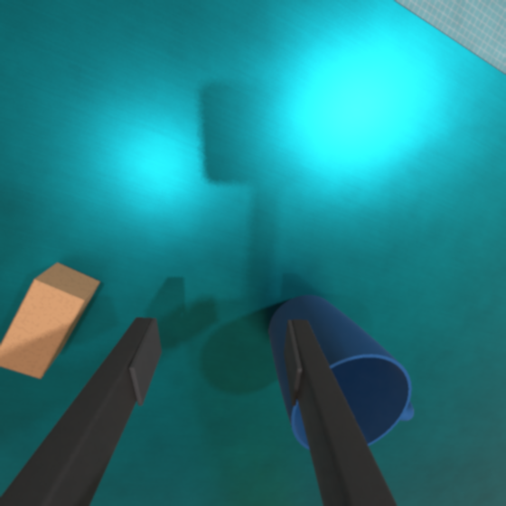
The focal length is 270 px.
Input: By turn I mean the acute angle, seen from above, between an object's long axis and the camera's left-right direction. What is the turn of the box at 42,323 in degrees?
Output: 56
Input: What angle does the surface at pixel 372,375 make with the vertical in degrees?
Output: 4
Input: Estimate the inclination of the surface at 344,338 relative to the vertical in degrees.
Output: 3
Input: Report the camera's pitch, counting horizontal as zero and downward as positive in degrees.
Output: 68
